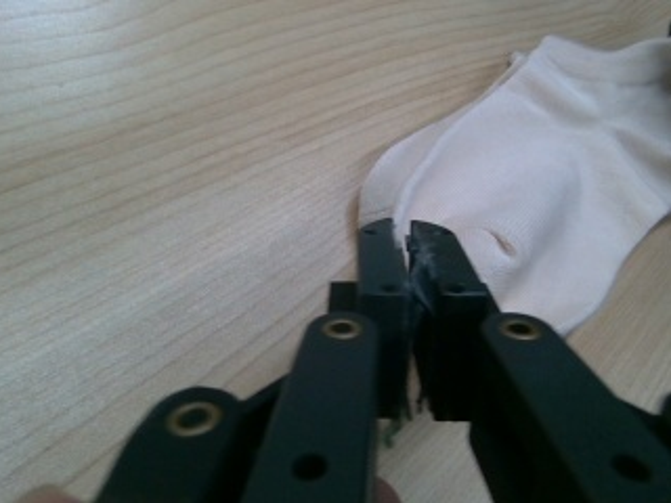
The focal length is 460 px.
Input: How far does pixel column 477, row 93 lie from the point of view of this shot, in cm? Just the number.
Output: 19.2
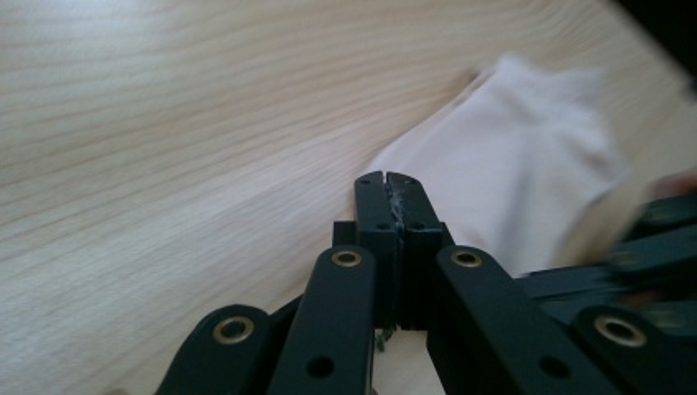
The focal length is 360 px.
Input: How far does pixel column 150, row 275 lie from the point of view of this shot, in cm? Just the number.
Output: 9.6
